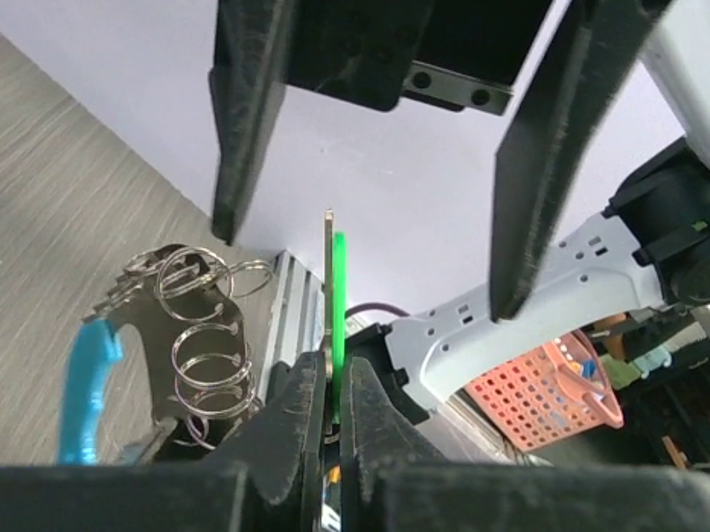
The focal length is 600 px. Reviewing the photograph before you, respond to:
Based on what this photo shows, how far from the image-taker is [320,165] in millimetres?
728

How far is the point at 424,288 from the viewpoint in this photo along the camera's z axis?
834 mm

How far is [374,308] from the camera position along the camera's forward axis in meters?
0.83

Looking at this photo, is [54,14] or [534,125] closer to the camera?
[534,125]

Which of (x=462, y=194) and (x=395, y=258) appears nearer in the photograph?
(x=462, y=194)

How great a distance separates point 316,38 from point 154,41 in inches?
20.67

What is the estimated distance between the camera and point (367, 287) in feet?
2.72

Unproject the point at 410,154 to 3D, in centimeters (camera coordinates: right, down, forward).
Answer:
(6.6, -13.2, 72.5)

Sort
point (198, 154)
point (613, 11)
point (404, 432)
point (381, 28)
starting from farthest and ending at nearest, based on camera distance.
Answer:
point (198, 154)
point (381, 28)
point (613, 11)
point (404, 432)

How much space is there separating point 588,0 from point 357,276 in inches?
26.80

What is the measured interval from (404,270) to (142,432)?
46.4 cm

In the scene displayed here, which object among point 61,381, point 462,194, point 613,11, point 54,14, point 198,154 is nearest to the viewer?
point 613,11

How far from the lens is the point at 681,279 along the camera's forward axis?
0.39 m

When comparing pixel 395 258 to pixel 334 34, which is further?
pixel 395 258

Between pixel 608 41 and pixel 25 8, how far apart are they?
0.66 metres

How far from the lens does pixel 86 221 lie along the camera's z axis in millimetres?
517

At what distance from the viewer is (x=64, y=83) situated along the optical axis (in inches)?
24.38

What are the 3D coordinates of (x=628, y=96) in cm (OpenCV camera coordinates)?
(30.7, -19.0, 68.9)

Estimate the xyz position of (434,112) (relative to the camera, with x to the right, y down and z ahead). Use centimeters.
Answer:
(9.1, -17.6, 69.7)

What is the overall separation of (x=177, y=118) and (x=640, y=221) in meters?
0.50

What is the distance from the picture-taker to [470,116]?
2.305ft

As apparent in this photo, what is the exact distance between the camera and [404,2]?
17.4 cm

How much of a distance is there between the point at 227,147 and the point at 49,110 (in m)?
0.53
